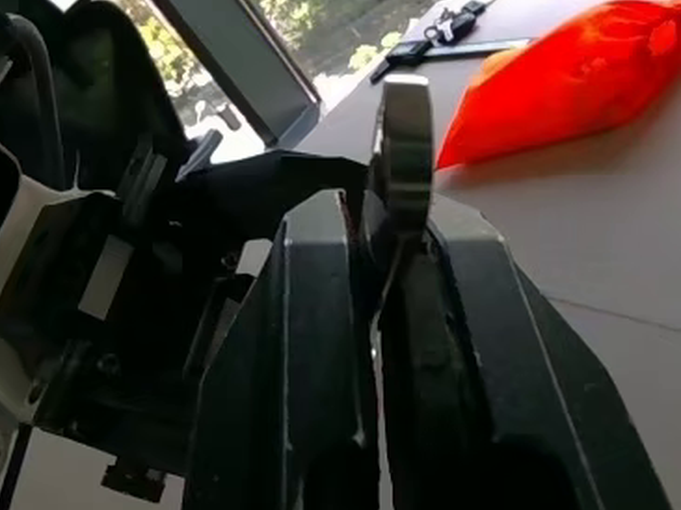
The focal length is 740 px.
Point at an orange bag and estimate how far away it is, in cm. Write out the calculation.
Location: (572, 80)
Edges: (550, 30), (585, 136)
Apparent size = sqrt((585 - 550)**2 + (136 - 30)**2) = 112 px
True size ~ 8.2 cm
Depth = focal length * true size / apparent size = 740 * 8.2 / 112 = 54.2 cm
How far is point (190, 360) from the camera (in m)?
0.178
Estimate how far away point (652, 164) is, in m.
0.466
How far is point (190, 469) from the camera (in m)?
0.061
